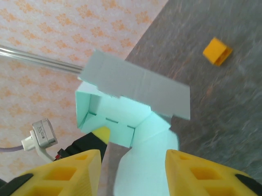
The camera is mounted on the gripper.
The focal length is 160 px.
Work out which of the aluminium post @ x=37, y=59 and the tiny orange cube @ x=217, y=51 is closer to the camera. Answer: the tiny orange cube
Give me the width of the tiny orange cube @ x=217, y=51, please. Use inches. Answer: 1.6 inches
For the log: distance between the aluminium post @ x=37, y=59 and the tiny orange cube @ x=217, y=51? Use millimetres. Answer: 795 millimetres
